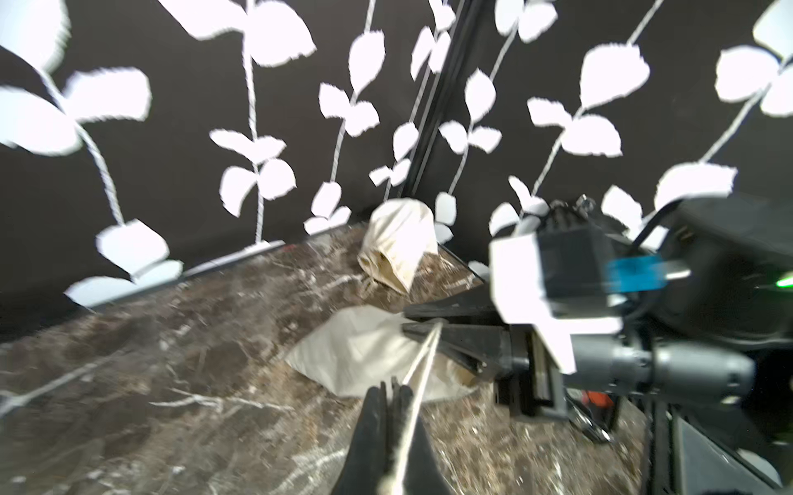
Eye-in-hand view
<question>What would you say the width of the small beige cloth soil bag at (400,234) is?</question>
<answer>14.3 cm</answer>
